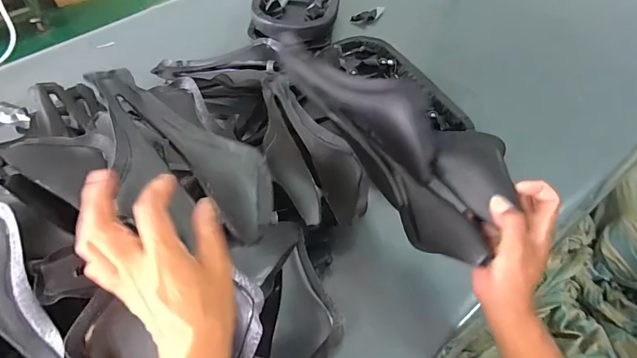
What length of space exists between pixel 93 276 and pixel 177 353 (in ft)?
0.272

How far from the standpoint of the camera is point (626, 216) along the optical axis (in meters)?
1.222

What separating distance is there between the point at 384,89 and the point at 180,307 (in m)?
0.268

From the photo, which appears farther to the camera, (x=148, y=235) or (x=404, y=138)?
(x=404, y=138)

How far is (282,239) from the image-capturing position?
417 millimetres

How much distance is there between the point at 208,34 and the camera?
0.695 m

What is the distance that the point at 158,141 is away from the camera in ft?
1.227

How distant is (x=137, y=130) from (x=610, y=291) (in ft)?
5.130

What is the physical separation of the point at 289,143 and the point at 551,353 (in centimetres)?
34.1

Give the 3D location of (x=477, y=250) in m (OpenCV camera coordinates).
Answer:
(0.151, 0.068, 0.362)

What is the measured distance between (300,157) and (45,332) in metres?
0.289

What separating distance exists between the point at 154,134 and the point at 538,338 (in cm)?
41.0

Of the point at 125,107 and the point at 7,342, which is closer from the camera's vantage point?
the point at 7,342

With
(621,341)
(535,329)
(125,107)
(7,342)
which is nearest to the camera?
(7,342)

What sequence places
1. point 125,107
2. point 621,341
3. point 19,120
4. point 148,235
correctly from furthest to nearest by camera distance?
point 621,341, point 19,120, point 125,107, point 148,235

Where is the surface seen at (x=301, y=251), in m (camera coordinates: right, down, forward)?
(-0.019, 0.081, 0.426)

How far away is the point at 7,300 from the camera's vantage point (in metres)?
0.305

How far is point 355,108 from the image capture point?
0.411 metres

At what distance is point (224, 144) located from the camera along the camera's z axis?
39.8cm

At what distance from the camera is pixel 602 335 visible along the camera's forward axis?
3.519 ft

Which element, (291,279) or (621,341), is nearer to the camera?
(291,279)

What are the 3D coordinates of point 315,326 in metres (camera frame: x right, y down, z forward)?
(-0.003, 0.158, 0.406)

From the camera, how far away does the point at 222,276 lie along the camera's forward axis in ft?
0.886
